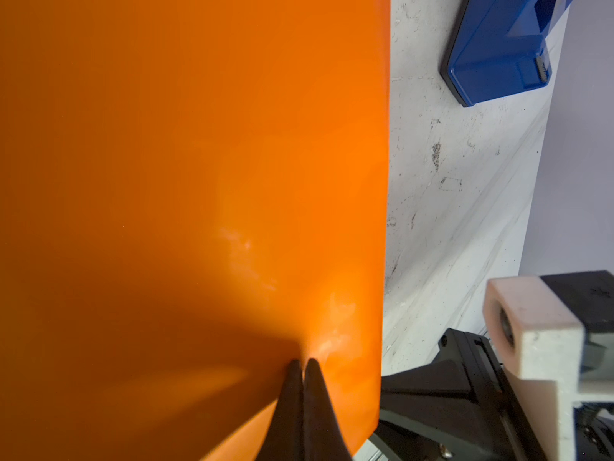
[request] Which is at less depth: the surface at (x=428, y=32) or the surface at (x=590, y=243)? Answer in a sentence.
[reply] Measured from the camera, the closer of the surface at (x=428, y=32) and the surface at (x=590, y=243) is the surface at (x=428, y=32).
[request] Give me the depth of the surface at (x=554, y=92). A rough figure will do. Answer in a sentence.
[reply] The image puts the surface at (x=554, y=92) at a depth of 440 millimeters.
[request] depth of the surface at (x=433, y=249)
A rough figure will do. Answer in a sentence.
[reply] The image puts the surface at (x=433, y=249) at a depth of 299 millimeters.
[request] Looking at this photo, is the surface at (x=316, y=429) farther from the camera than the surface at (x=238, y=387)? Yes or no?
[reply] No
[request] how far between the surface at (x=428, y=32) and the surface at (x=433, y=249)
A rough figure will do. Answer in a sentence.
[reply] From the surface at (x=428, y=32) to the surface at (x=433, y=249) it is 198 millimeters.
